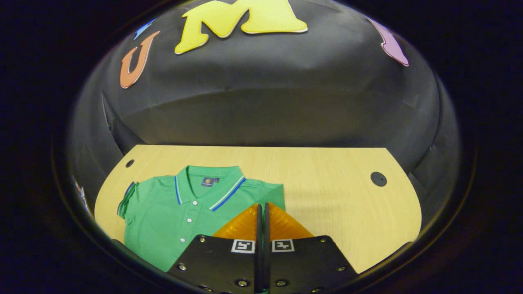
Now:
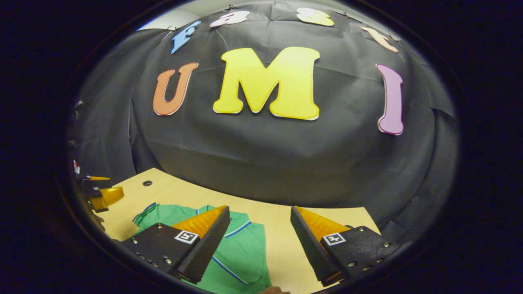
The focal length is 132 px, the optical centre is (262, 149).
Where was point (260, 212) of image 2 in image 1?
[256, 162]
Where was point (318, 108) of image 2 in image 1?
[304, 23]
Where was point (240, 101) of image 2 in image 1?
[205, 34]
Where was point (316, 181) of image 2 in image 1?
[324, 108]
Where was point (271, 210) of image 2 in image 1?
[272, 156]
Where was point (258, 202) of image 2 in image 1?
[253, 148]
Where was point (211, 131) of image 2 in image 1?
[176, 74]
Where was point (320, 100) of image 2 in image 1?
[304, 16]
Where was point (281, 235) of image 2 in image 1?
[292, 192]
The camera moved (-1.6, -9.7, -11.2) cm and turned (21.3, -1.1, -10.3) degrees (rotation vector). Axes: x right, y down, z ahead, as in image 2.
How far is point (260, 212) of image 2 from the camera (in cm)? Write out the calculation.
Match in image 1: (256, 162)
Lens distortion: too large to triangulate
Estimated depth ≈ 39.7 cm
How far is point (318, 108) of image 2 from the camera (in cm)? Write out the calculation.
Match in image 1: (304, 23)
Lens distortion: too large to triangulate
Estimated depth ≈ 35.4 cm
